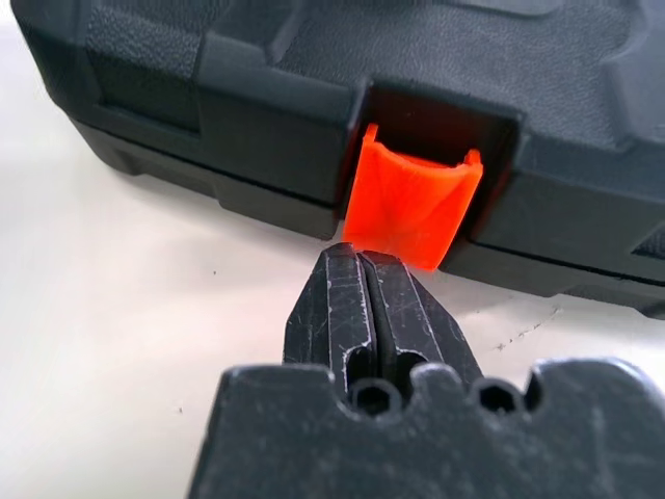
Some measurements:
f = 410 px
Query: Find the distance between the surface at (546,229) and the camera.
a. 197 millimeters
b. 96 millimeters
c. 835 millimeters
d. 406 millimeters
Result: b.
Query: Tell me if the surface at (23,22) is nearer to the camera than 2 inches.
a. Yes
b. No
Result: b.
